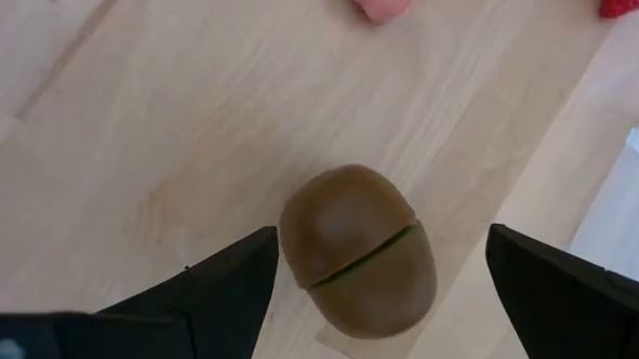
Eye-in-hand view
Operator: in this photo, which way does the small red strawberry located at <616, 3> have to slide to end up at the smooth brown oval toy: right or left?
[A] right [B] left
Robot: B
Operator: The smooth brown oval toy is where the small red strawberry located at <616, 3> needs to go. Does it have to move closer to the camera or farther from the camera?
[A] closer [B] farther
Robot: A
